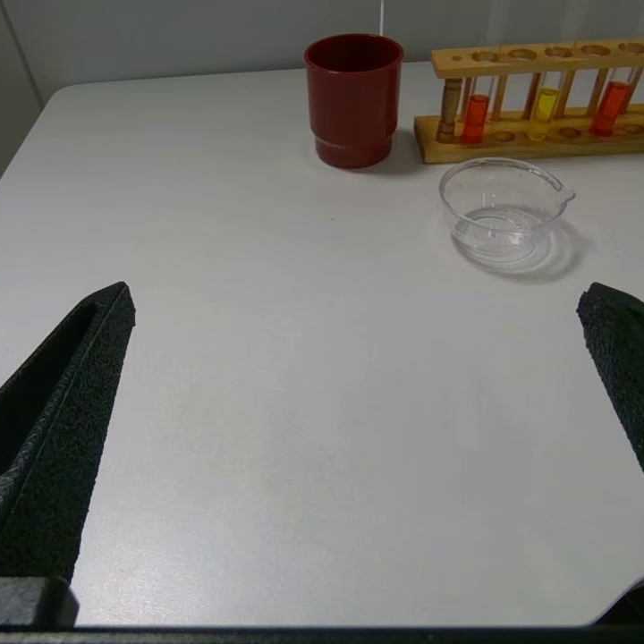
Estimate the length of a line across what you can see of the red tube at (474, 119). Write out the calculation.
Physical size: about 4.0 cm
Opposite edges: (470, 143), (480, 95)
Size in pixels = sqrt((480 - 470)^2 + (143 - 95)^2) = 49 px
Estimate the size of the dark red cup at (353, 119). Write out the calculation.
Physical size: about 11.4 cm
Opposite edges: (353, 34), (353, 167)
Size in pixels = 167 - 34 = 133 px
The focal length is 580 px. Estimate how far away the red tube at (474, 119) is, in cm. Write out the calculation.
Distance = focal length * physical size / size in pixels = 580 * 4.0 / 49 = 47.3 cm
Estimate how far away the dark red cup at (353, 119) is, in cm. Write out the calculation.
Distance = focal length * physical size / size in pixels = 580 * 11.4 / 133 = 49.7 cm
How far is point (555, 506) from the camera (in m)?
0.29
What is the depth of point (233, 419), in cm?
33.7
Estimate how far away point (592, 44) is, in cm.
45.9
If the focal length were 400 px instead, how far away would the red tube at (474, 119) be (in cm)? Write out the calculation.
Distance = focal length * physical size / size in pixels = 400 * 4.0 / 49 = 32.7 cm
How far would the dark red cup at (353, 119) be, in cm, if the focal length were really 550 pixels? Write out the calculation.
Distance = focal length * physical size / size in pixels = 550 * 11.4 / 133 = 47.1 cm
